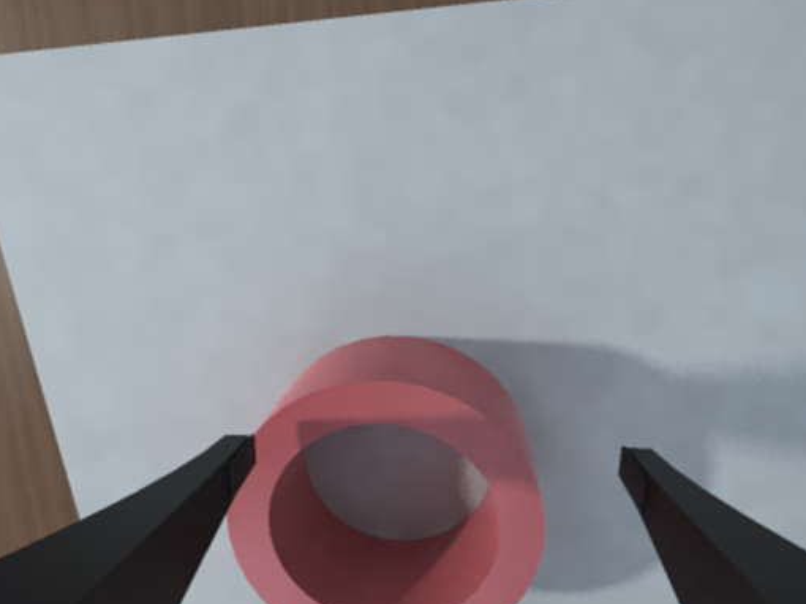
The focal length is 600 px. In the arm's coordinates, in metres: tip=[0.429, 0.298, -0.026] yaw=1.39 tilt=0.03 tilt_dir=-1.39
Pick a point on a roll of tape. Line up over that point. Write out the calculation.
Roll of tape: at (369, 571)
Where the gripper would land: (442, 383)
Gap right in the picture ≈ -0.026 m
Gap up in the picture ≈ -0.071 m
Picture right, in the arm's axes = (cos(yaw), sin(yaw)) = (cos(1.39), sin(1.39)) = (0.180, 0.984)
Picture up, in the arm's axes = (-sin(yaw), cos(yaw)) = (-0.984, 0.180)
Move = gap right × picture right + gap up × picture up = -0.026 × (0.180, 0.984) + (-0.071) × (-0.984, 0.180) = (0.065, -0.038) m
Target = tip + move = (0.429, 0.298) + (0.065, -0.038) = (0.494, 0.260) m
Length of the move = √(0.065² + (-0.038)²) = 0.075 m
Already lined up (within 0.02 m)? 0.075 ≥ 0.02, so no
